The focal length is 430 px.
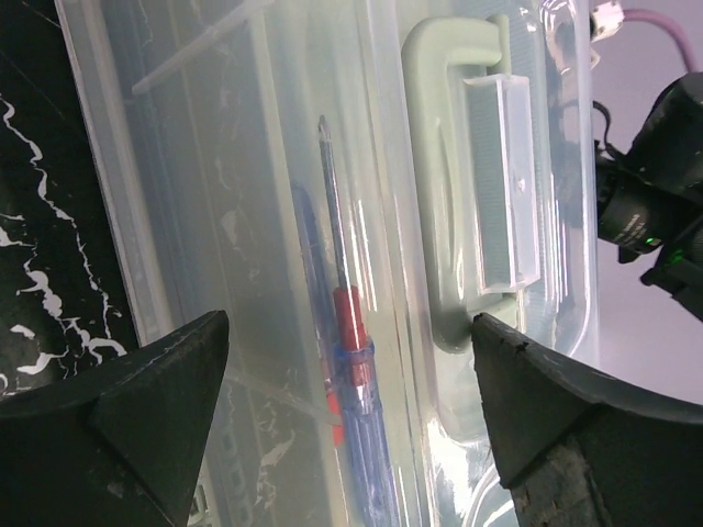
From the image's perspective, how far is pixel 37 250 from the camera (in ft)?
0.778

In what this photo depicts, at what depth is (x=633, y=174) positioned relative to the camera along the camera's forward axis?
282mm

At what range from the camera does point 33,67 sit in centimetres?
23.2

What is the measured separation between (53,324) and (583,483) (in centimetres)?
27.2

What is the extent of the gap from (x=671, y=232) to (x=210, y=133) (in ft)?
1.000

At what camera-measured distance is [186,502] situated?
11.2 cm

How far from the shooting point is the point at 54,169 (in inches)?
9.46

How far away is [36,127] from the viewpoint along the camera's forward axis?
234 mm

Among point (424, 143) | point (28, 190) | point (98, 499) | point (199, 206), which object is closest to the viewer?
point (98, 499)

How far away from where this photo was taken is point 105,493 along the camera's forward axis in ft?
0.250

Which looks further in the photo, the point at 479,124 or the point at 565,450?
the point at 479,124

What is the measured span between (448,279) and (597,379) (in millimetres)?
56

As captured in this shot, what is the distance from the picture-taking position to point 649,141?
264mm

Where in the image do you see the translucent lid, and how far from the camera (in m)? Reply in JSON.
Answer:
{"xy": [220, 165], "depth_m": 0.141}

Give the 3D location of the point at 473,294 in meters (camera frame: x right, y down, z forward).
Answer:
(0.041, 0.009, 0.147)

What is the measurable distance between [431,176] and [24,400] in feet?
0.357

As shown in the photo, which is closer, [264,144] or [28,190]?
[264,144]

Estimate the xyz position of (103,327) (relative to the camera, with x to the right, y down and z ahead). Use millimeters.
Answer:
(-153, 37, 261)
